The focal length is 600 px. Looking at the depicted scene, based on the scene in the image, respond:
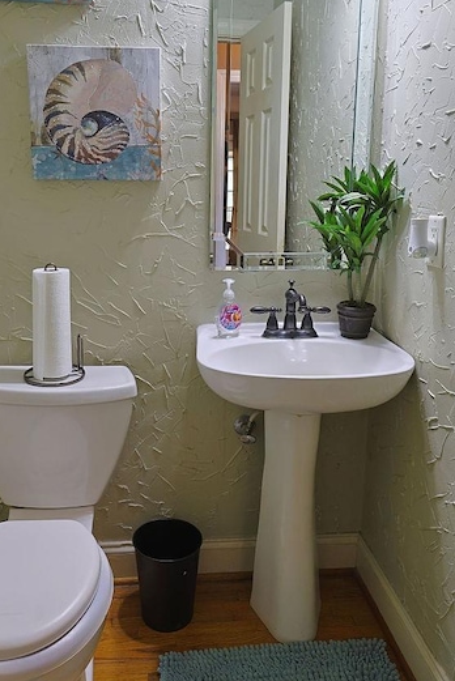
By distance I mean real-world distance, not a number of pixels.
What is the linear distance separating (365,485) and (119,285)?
969 mm

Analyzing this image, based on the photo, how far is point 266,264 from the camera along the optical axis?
1.71m

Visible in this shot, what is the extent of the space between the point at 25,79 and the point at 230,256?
2.35ft

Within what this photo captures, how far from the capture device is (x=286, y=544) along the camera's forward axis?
5.51ft

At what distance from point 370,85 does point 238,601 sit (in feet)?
4.99

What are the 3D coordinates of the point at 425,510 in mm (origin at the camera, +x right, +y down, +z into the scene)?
(465, 393, 1508)

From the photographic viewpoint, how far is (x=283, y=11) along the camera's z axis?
1.55 metres

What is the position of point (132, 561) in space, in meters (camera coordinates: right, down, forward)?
(-0.29, 0.65, 1.88)

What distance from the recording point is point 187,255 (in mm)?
1659

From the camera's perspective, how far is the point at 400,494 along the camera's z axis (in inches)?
65.1

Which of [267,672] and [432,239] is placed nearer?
[432,239]

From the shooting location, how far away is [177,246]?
1648 millimetres

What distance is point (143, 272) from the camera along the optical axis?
5.41 feet

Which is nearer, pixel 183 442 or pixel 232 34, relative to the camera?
pixel 232 34

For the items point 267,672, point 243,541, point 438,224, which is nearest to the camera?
point 438,224

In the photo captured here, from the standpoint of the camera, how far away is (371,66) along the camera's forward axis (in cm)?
163

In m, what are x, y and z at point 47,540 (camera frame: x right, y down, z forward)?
(-0.39, 0.42, 1.34)

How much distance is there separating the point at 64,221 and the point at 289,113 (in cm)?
68

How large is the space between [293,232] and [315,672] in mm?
1126

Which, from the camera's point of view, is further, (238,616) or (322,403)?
(238,616)

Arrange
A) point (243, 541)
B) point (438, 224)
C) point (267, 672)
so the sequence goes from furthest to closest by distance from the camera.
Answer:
point (243, 541) > point (267, 672) > point (438, 224)

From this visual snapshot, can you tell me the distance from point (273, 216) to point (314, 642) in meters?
1.14

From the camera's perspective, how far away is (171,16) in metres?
1.48
